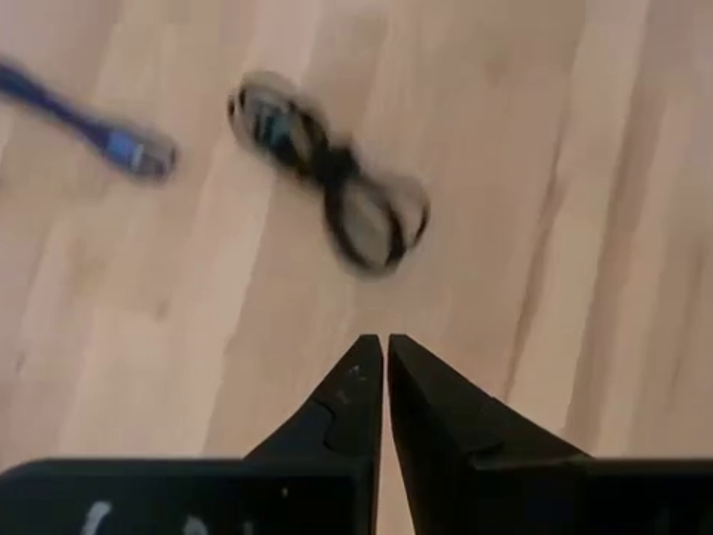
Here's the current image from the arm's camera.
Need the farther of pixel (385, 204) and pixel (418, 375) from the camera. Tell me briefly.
Farther: pixel (385, 204)
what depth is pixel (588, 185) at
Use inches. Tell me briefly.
Maybe 13.7 inches.
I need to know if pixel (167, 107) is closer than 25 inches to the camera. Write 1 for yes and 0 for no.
1
